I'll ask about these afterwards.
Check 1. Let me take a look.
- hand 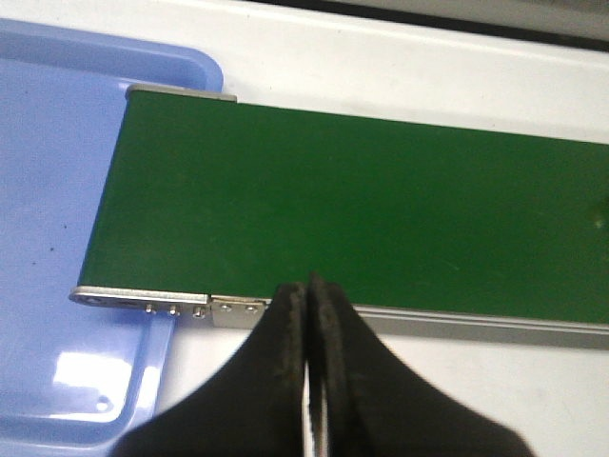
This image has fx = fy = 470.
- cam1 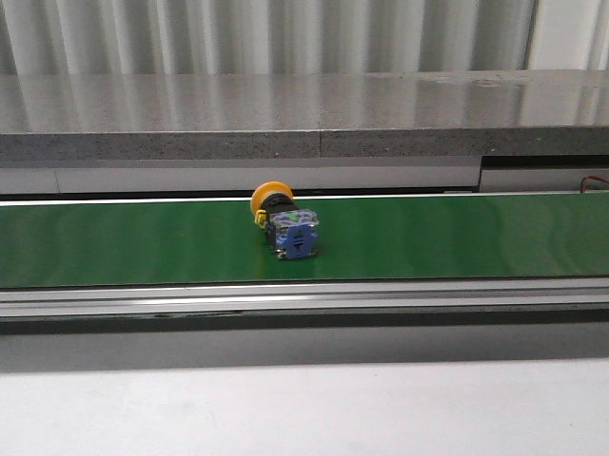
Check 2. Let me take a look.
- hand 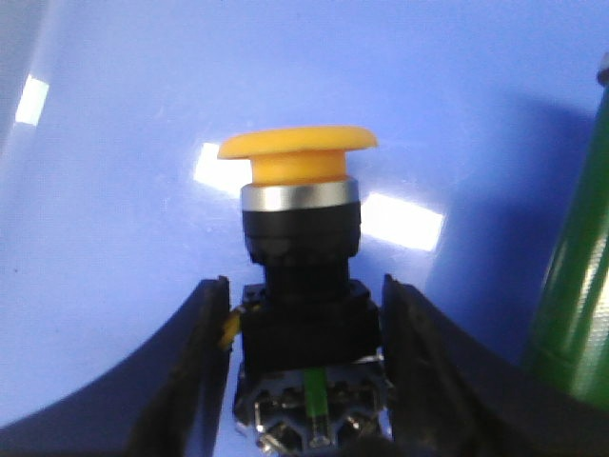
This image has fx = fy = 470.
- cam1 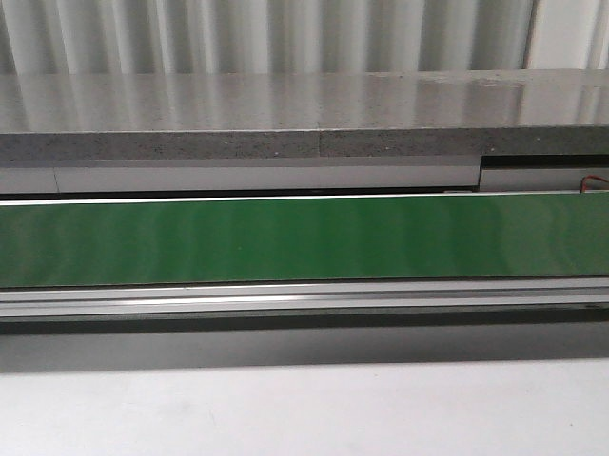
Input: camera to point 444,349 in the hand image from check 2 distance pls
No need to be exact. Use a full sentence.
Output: Along the camera's viewing axis, point 444,349 in the hand image from check 2 is 87 millimeters out.
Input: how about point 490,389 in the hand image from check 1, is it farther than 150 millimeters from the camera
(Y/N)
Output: Y
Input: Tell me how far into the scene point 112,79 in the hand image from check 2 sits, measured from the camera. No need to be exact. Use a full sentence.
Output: The z-distance from the camera to point 112,79 in the hand image from check 2 is 175 millimeters.
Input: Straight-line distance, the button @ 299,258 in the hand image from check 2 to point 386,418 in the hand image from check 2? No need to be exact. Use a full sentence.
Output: Between the button @ 299,258 in the hand image from check 2 and point 386,418 in the hand image from check 2, the distance is 56 millimeters.
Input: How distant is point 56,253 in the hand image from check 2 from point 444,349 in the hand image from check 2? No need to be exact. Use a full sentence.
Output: distance from point 444,349 in the hand image from check 2 to point 56,253 in the hand image from check 2 is roughly 149 millimeters
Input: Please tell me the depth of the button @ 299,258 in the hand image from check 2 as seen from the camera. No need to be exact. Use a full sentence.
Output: The z-distance from the camera to the button @ 299,258 in the hand image from check 2 is 108 millimeters.
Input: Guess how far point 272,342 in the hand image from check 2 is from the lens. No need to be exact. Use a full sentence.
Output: Point 272,342 in the hand image from check 2 appears at a camera distance of 110 millimeters.
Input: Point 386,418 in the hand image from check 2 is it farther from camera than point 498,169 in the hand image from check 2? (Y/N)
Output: N
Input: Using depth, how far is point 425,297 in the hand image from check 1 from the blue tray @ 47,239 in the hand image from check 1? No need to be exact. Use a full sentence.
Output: Point 425,297 in the hand image from check 1 and the blue tray @ 47,239 in the hand image from check 1 are 272 millimeters apart.
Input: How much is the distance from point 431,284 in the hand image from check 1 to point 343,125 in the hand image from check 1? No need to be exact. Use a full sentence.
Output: The segment joining point 431,284 in the hand image from check 1 and point 343,125 in the hand image from check 1 has a length of 133 millimeters.
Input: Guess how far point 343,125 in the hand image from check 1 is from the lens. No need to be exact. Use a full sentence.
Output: The distance between the lens and point 343,125 in the hand image from check 1 is 350 millimeters.
